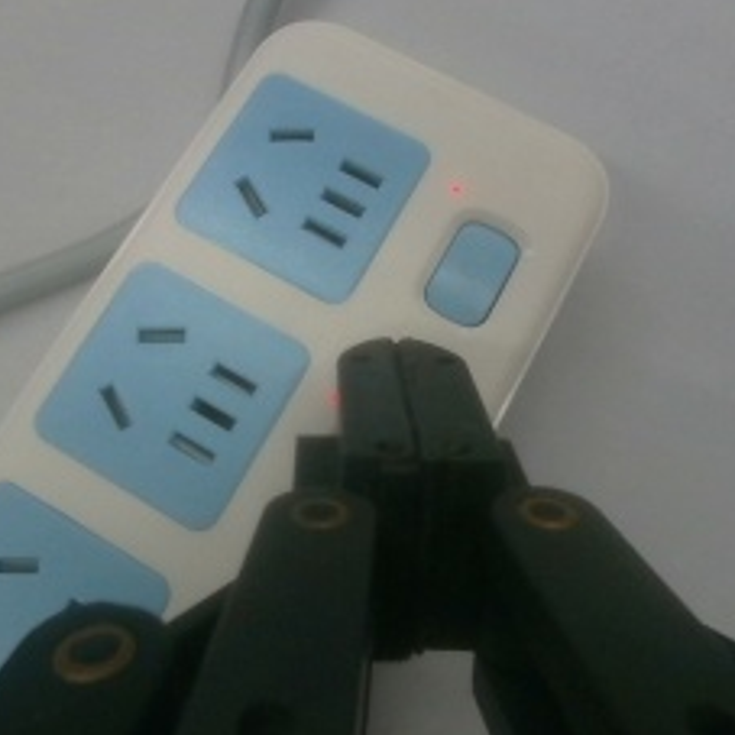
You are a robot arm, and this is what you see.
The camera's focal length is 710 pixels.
If motion from the power strip's position to the blue rocker switch's position continued one more equal step, would it end up to the left or right of the blue rocker switch?
Answer: right
Moving the center of a region of interest from the power strip over to the blue rocker switch, is the horizontal move to the right or left?
Answer: right
